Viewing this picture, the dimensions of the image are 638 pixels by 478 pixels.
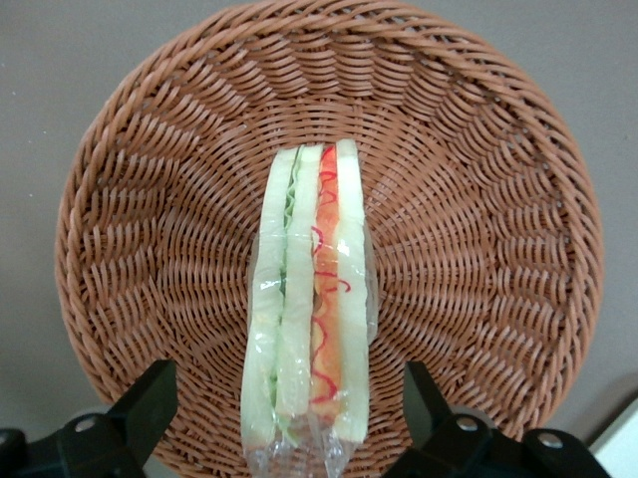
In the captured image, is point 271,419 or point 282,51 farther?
point 282,51

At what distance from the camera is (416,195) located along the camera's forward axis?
232mm

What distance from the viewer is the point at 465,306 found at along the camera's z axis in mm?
247

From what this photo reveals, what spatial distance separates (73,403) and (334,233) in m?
0.26

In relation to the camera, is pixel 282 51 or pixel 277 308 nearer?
pixel 277 308

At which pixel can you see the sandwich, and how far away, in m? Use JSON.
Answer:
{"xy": [308, 310], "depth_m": 0.161}

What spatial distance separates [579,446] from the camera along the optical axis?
0.10 meters

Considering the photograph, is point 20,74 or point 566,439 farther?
point 20,74

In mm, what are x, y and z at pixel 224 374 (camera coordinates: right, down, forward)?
(-67, 91, 267)

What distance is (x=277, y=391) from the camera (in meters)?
0.14

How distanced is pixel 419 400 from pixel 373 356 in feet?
0.45

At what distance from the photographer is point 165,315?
260 mm

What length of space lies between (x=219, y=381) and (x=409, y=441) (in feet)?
0.44

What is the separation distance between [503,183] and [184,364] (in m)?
0.23

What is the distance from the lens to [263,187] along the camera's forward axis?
0.23 m

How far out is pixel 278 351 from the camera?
15.3 centimetres

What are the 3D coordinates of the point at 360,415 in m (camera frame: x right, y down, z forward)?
(0.015, 0.065, 0.146)

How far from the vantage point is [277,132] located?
229mm
